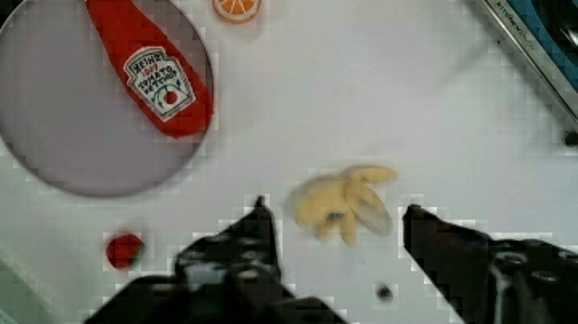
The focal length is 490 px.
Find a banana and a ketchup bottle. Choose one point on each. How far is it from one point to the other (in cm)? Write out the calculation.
Banana: at (342, 201), depth ≈ 56.2 cm
Ketchup bottle: at (142, 63), depth ≈ 51.2 cm
Difference in the image plane ≈ 26.4 cm
Depth difference = 56.2 − 51.2 = 5.0 cm
Distance = √(difference in the image plane² + depth difference²) = √(26.4² + 5.0²) = 26.9 cm
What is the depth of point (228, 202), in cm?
57.2
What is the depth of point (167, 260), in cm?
56.8
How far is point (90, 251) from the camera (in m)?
0.57
